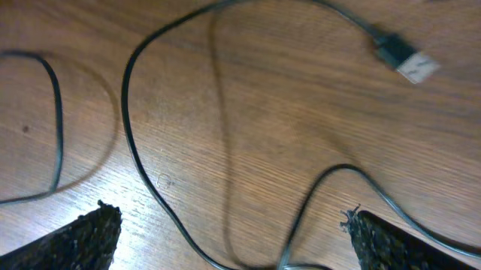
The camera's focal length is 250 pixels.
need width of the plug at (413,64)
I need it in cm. About 1.5 cm.
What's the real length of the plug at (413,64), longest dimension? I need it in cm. About 3.7 cm.
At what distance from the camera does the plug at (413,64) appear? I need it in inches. About 5.8 in.
